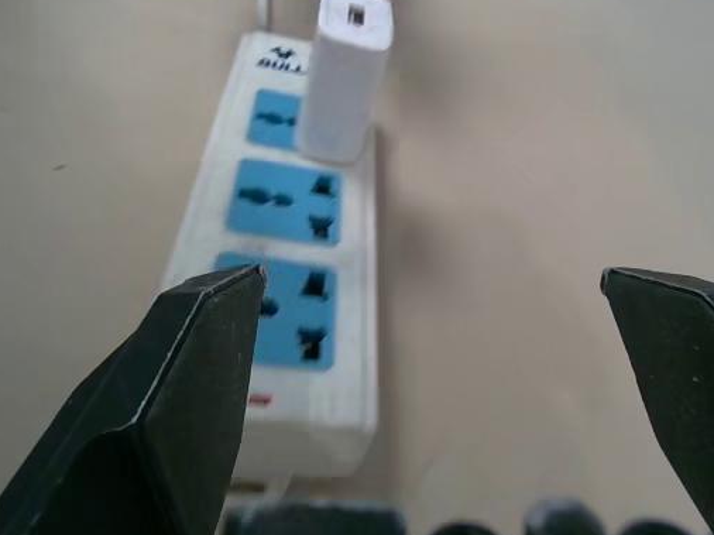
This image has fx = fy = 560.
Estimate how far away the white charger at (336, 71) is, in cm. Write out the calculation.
Actual size: about 2.4 cm
Edge pixels: (309, 67), (380, 80)
Apparent size = sqrt((380 - 309)^2 + (80 - 67)^2) = 72 px
Distance = focal length * actual size / apparent size = 560 * 2.4 / 72 = 18.7 cm
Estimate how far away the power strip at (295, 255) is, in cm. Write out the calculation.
Actual size: about 6.4 cm
Edge pixels: (171, 257), (375, 255)
Apparent size = sqrt((375 - 171)^2 + (257 - 255)^2) = 204 px
Distance = focal length * actual size / apparent size = 560 * 6.4 / 204 = 17.6 cm
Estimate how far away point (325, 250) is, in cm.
18.1
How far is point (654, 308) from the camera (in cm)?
8.7
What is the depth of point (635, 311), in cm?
9.3
